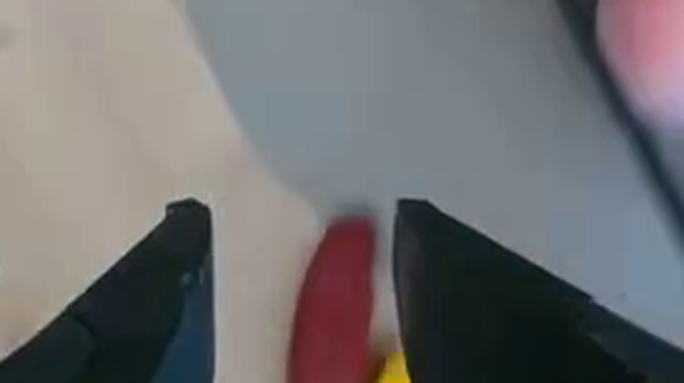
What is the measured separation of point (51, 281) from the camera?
379mm

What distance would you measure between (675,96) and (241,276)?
0.192 meters

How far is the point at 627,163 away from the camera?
362 mm

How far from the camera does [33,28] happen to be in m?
0.361

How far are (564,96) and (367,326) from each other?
0.419 feet

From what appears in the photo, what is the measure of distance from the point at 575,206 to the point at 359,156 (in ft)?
0.304

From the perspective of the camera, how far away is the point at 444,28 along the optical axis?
35.5 centimetres

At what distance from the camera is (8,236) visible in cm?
37.7

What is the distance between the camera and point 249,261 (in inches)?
14.74

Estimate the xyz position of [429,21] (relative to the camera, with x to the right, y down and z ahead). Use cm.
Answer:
(3.7, -7.4, 35.5)

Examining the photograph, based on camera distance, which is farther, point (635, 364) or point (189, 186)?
point (189, 186)

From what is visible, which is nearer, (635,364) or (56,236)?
(635,364)

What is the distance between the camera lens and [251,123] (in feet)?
1.196

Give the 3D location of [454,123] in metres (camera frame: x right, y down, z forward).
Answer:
(0.047, -0.030, 0.361)

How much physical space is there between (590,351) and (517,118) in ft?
0.983

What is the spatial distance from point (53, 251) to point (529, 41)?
235mm

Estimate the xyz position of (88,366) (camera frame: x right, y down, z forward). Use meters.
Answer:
(-0.019, 0.013, 0.062)

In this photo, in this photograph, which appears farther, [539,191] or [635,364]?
[539,191]

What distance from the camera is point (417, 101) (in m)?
0.360

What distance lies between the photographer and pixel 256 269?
1.230 feet

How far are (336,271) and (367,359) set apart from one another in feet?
0.125
